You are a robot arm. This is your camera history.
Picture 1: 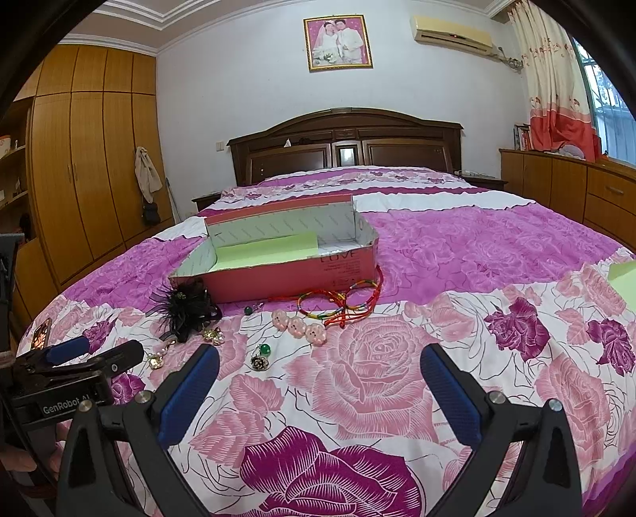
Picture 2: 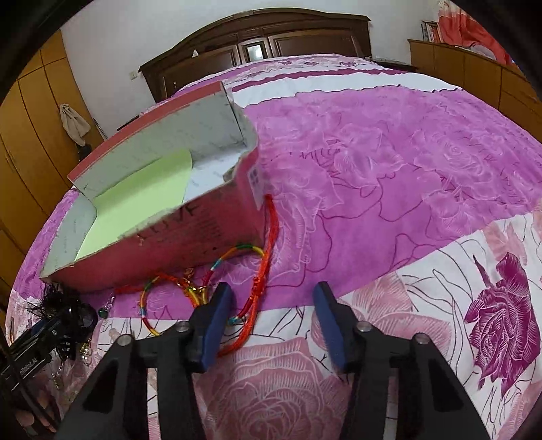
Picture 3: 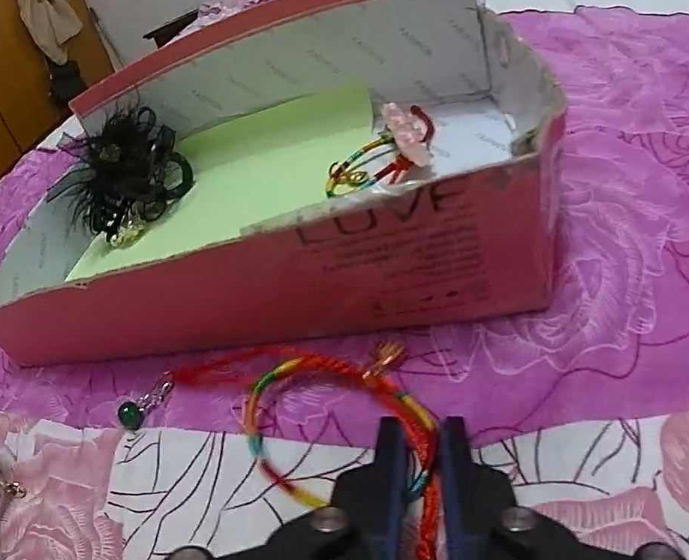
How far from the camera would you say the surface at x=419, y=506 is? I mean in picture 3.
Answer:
roughly 10.0 centimeters
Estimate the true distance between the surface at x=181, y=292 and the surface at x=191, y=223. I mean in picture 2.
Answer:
roughly 5.0 centimeters
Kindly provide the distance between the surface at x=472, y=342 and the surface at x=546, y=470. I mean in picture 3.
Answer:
roughly 4.4 centimeters
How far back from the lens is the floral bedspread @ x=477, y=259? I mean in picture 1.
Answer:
roughly 30.9 centimeters
